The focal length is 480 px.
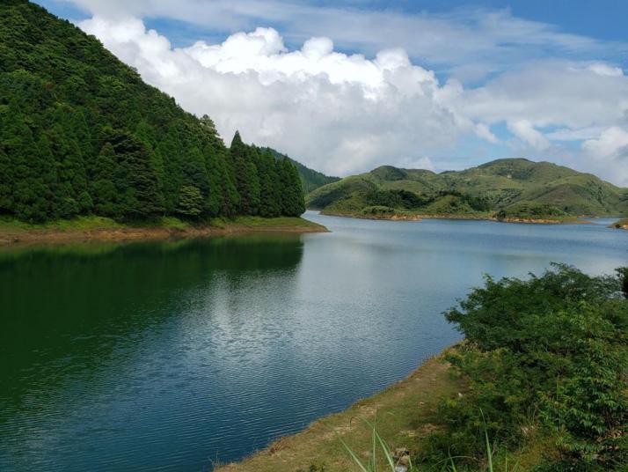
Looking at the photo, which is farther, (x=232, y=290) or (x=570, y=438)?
(x=232, y=290)

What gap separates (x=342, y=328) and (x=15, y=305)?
24899 mm

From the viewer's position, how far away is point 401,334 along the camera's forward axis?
1337 inches

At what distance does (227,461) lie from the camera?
54.3ft

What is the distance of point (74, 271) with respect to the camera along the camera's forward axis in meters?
51.9

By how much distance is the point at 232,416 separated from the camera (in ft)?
65.6

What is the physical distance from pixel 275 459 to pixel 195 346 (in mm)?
14441

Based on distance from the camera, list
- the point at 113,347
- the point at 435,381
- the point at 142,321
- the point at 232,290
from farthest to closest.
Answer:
the point at 232,290
the point at 142,321
the point at 113,347
the point at 435,381

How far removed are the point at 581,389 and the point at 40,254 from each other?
6644 cm

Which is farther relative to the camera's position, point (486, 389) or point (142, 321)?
point (142, 321)

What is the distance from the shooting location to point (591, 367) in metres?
9.15

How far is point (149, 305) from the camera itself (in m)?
38.8

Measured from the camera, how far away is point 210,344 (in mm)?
29594

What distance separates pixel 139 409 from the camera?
20172 mm

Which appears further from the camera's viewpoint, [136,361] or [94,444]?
[136,361]

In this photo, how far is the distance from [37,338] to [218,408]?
48.5ft

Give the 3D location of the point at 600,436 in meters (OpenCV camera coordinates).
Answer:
(5.07, 3.54, 8.50)

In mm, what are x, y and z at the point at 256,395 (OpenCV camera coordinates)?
(-2657, 7362, 22156)

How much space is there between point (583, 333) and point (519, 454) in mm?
3770

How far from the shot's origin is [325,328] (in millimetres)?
34469

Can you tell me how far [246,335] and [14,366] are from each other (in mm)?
13156

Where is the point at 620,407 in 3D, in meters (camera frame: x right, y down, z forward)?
(5.36, 2.99, 8.40)

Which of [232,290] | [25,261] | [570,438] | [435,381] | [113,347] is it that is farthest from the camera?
[25,261]
